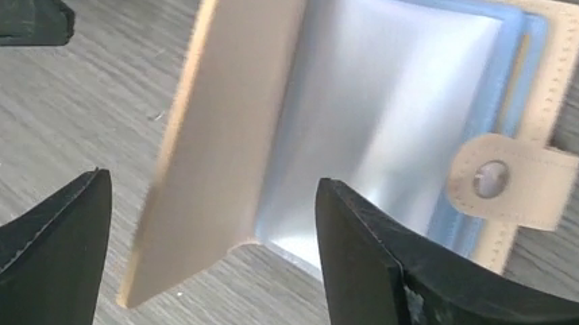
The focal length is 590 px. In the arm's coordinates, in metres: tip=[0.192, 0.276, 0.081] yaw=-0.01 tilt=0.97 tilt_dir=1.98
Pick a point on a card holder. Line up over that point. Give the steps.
Card holder: pixel (217, 175)
Going straight down, the gripper lands at: (307, 166)
Gap right in the image ≈ -0.014 m
Gap up in the image ≈ 0.000 m
Image right, in the arm's axes = (cos(yaw), sin(yaw)) = (cos(-0.01), sin(-0.01)) = (1.000, -0.010)
Image up, in the arm's axes = (-sin(yaw), cos(yaw)) = (0.010, 1.000)
Move = gap right × image right + gap up × image up = -0.014 × (1.000, -0.010) + 0.000 × (0.010, 1.000) = (-0.014, 0.000) m
Goal = tip + move = (0.192, 0.276) + (-0.014, 0.000) = (0.178, 0.276) m
Length of the move = √((-0.014)² + 0.000²) = 0.014 m
Already lined up (within 0.02 m)? 0.014 < 0.02, so yes
